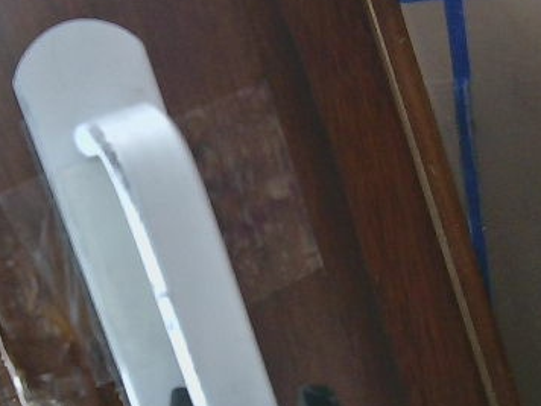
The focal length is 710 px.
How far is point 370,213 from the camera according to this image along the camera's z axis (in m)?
0.29

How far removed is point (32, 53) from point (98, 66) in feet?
0.04

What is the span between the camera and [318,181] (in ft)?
0.92

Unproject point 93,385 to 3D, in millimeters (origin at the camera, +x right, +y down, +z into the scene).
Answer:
(-44, 46, 173)

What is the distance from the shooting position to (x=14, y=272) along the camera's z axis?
0.17m

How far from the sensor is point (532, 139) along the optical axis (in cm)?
26.2

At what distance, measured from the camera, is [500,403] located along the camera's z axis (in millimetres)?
314

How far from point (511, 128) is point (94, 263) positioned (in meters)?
0.18

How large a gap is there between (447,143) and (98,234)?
18.9cm

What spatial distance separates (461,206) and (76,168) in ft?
0.65

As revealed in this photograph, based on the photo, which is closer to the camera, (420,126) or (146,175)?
(146,175)

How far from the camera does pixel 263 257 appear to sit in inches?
8.75

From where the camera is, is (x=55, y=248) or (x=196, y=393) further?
(x=55, y=248)

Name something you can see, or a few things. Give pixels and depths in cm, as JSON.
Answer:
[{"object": "long white bar handle", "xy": [163, 260], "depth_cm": 13.3}]

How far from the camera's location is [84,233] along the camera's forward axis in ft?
0.50

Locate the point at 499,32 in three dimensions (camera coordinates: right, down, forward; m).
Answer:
(0.079, -0.059, 0.258)

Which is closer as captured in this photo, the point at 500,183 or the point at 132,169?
the point at 132,169

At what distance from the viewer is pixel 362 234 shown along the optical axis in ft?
0.95
